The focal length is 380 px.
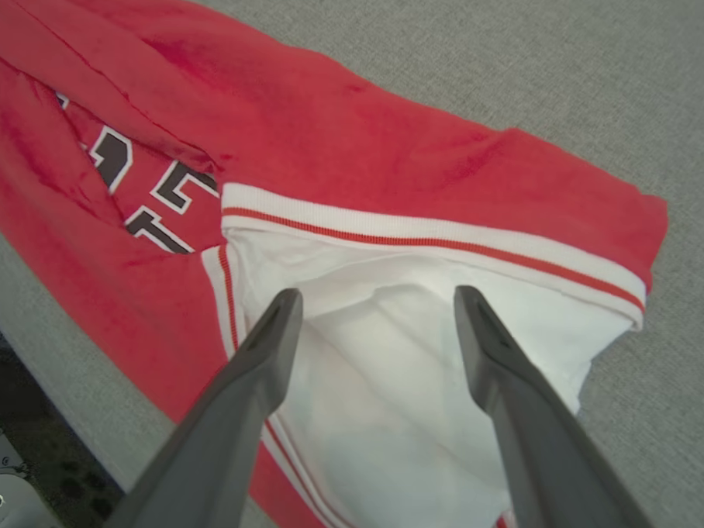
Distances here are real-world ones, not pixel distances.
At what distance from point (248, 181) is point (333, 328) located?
68mm

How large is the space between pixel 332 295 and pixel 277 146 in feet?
0.239

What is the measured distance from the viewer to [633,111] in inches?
6.96

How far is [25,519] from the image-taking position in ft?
1.116

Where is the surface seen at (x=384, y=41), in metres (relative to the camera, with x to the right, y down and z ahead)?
(0.017, -0.113, 0.194)

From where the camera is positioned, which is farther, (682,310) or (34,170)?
(34,170)

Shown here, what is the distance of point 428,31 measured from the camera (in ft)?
0.638

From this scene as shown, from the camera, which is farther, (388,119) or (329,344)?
(388,119)

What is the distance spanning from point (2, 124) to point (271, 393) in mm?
210

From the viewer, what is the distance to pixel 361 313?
0.129 meters

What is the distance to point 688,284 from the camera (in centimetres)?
15.2

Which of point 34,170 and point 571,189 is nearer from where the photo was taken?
point 571,189

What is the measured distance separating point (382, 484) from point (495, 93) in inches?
6.88

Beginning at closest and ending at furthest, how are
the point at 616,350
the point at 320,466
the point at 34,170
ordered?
the point at 320,466 < the point at 616,350 < the point at 34,170

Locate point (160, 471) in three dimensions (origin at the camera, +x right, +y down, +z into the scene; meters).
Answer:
(-0.029, 0.032, 0.059)

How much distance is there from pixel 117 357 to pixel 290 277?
0.091 metres

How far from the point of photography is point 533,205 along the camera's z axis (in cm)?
14.2

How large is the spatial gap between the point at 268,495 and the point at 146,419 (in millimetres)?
65

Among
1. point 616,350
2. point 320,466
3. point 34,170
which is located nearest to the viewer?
point 320,466

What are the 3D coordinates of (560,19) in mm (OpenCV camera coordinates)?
(110, -129, 195)

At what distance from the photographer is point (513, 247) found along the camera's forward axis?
13.5 centimetres

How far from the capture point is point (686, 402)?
14.1 centimetres

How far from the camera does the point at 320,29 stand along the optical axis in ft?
0.649
